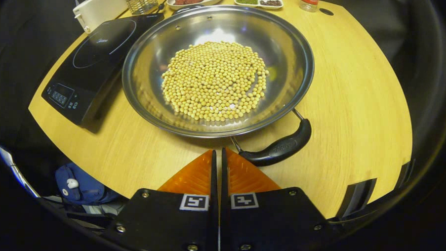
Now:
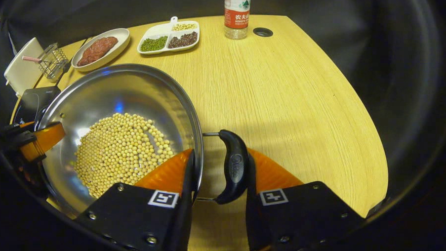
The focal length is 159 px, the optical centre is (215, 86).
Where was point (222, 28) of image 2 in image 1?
[297, 2]
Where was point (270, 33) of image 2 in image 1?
[332, 14]
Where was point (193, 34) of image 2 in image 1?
[277, 1]
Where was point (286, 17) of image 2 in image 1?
[342, 7]
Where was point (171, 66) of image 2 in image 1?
hidden
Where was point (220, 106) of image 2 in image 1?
hidden
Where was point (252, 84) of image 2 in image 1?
[322, 37]
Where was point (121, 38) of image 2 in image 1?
out of view
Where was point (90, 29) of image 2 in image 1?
out of view
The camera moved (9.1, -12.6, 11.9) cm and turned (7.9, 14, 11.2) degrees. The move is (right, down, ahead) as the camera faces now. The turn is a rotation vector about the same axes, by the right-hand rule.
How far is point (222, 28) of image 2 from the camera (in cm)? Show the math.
In image 1: (297, 2)
Lens distortion: too large to triangulate
Depth ≈ 42.7 cm
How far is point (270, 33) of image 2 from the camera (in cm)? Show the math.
In image 1: (332, 14)
Lens distortion: too large to triangulate
Depth ≈ 39.2 cm
